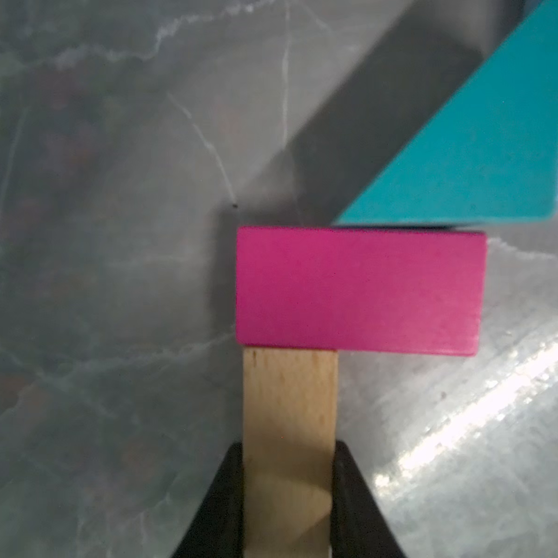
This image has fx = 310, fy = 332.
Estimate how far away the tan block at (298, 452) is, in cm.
8.1
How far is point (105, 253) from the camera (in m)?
0.097
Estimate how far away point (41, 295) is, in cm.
10.0
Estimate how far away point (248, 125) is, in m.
0.090
